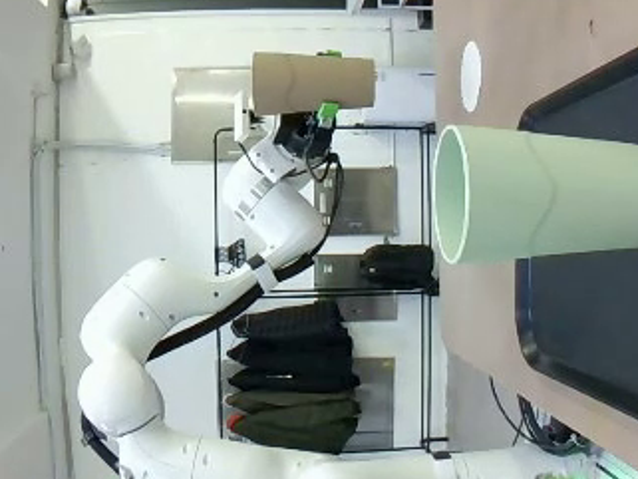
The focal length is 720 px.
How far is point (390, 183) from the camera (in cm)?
436.1
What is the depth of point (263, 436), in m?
3.841
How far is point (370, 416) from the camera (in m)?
4.236
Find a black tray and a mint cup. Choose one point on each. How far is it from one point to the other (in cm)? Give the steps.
Black tray: at (607, 320), depth: about 55.2 cm
Mint cup: at (519, 193), depth: about 39.9 cm
Difference across the image: about 14.3 cm
Depth difference = 55.2 - 39.9 = 15.3 cm
Distance = sqrt(difference across the image^2 + depth difference^2) = sqrt(14.3^2 + 15.3^2) = 20.9 cm
